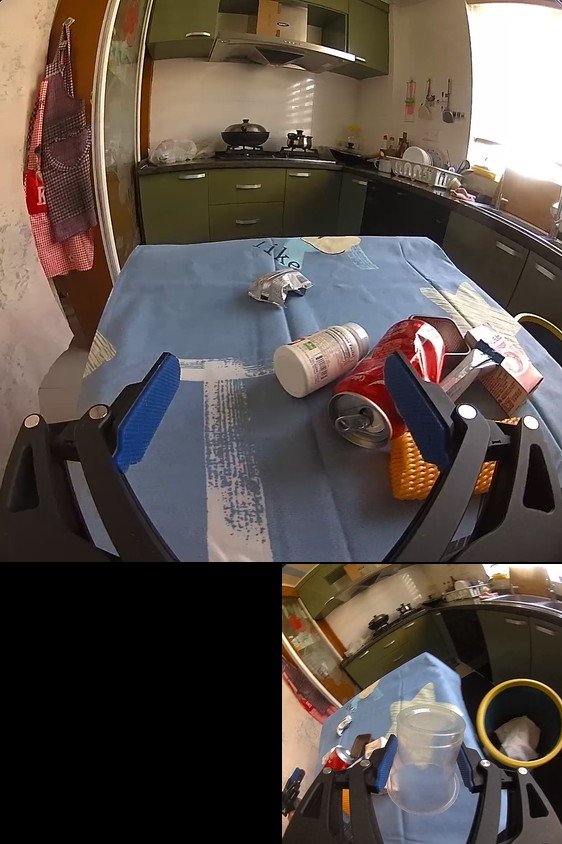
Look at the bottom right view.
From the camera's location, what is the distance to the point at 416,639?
148.7cm

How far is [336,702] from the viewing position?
3.377 ft

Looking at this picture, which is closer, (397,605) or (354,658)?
(354,658)

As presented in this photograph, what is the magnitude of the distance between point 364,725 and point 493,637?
84.8 centimetres

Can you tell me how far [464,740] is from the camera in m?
0.22

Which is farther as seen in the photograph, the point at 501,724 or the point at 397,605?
the point at 397,605

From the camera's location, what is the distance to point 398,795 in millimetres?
101

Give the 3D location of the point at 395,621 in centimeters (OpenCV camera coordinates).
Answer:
(-35.8, -111.3, 149.6)

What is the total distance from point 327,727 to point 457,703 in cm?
60.5

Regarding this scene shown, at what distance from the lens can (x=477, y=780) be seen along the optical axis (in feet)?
0.21

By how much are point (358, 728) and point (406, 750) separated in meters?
0.37

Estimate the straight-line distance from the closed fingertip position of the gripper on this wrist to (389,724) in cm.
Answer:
22.7

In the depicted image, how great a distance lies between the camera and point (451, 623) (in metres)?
1.06

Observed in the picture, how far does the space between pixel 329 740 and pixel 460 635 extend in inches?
49.85

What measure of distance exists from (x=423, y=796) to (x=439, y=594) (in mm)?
1752

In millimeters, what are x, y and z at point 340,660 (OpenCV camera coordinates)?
(-1098, -588, 1458)

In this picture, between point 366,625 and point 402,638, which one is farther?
point 366,625

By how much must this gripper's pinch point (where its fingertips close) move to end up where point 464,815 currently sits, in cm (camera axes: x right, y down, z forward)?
(5.6, 12.2, 0.2)

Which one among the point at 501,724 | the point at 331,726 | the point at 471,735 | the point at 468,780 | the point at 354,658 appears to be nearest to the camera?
the point at 468,780

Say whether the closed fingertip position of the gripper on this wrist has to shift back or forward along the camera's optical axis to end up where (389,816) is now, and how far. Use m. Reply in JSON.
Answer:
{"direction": "forward", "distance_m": 0.042}

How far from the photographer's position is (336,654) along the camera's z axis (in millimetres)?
1419

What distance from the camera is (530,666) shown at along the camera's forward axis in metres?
0.49

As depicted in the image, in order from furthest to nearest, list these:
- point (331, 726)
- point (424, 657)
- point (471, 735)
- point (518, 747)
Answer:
point (331, 726)
point (424, 657)
point (518, 747)
point (471, 735)

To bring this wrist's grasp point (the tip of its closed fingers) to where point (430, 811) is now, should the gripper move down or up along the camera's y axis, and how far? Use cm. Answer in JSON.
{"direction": "down", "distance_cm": 6.3}

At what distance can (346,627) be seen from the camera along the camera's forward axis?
1525 mm

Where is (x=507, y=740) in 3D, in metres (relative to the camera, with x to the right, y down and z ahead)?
(0.228, 0.098, 0.292)

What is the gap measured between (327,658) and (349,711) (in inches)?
47.28
